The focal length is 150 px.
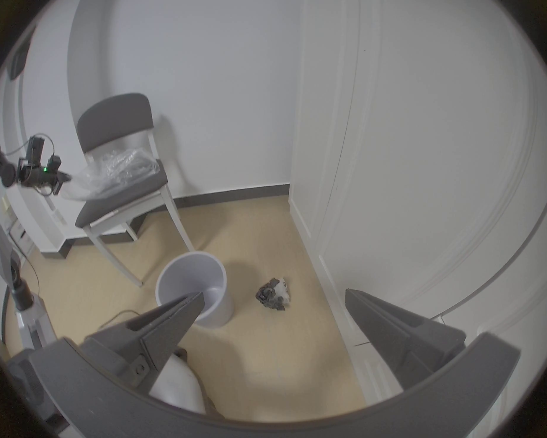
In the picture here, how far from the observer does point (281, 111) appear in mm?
761

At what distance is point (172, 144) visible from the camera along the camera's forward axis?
739 millimetres

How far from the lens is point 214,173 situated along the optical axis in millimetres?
932

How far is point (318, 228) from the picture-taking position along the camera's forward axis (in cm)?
57.3

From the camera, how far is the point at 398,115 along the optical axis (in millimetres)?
182

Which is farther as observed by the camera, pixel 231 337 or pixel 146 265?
pixel 146 265

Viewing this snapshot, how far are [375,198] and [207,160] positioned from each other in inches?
35.80

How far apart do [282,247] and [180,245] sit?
58.4cm

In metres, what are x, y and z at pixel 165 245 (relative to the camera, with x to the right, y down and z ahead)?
(-0.639, 0.156, 0.776)

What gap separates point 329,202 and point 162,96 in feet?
3.204

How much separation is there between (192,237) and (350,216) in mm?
830

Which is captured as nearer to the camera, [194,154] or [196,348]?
[196,348]

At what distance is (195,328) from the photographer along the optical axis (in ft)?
1.574

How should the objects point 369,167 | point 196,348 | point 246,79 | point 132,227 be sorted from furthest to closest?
point 132,227 > point 246,79 > point 196,348 > point 369,167

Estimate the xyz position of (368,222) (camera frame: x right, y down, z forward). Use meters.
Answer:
(0.216, 0.008, 0.313)

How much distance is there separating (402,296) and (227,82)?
104.7cm

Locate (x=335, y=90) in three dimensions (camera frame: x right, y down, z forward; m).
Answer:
(0.169, -0.347, 0.317)

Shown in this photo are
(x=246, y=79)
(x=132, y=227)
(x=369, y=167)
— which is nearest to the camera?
(x=369, y=167)

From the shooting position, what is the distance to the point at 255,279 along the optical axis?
0.661 metres

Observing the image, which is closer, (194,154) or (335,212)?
(335,212)

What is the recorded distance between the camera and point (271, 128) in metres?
0.820

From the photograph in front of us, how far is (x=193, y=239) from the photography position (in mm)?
820

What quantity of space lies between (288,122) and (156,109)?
76.5 cm
